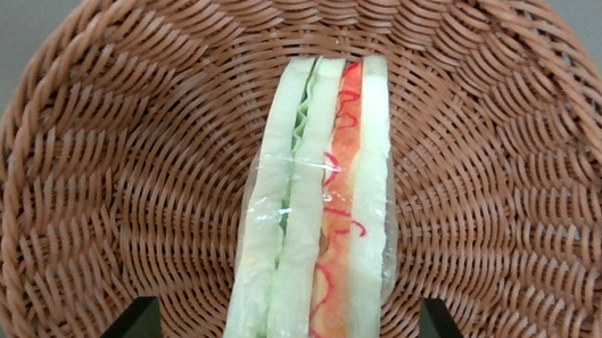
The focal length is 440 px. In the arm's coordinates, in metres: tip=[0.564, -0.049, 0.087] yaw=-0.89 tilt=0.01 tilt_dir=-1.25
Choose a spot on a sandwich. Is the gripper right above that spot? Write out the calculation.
Sandwich: pixel (318, 239)
Spot straight below the gripper: (293, 305)
Offset right in the picture ≈ 0.009 m
Offset up in the picture ≈ 0.029 m
Picture right, in the arm's axes = (cos(yaw), sin(yaw)) = (cos(-0.89), sin(-0.89)) = (0.629, -0.777)
Picture up, in the arm's axes = (-sin(yaw), cos(yaw)) = (0.777, 0.629)
Move = offset right × picture right + offset up × picture up = 0.009 × (0.629, -0.777) + 0.029 × (0.777, 0.629) = (0.028, 0.011) m
Target = tip + move = (0.564, -0.049) + (0.028, 0.011) = (0.592, -0.038) m
Length of the move = √(0.028² + 0.011²) = 0.030 m
Lined up (within 0.02 m)? 0.030 ≥ 0.02, so no
